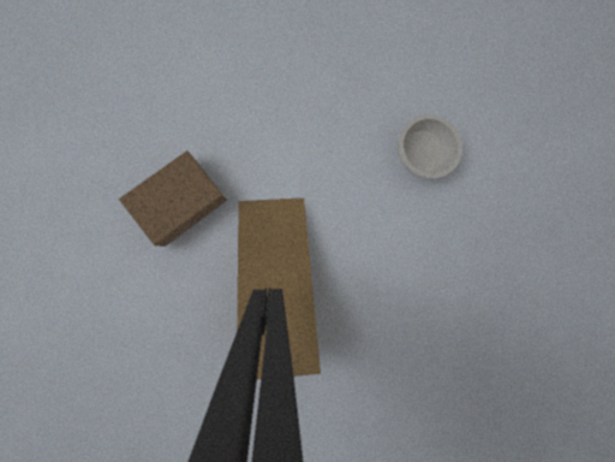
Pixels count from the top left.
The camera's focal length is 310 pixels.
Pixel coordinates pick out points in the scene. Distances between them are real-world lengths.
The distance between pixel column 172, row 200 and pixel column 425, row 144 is 7.8 inches.
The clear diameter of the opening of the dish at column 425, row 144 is 1.7 inches.
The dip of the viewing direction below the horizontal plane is 83°.
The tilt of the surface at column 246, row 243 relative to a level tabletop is 21°.
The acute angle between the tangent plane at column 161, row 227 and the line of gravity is 89°.
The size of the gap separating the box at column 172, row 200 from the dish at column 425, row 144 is 5.3 inches.
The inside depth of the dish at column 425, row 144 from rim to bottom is 0.5 inches.
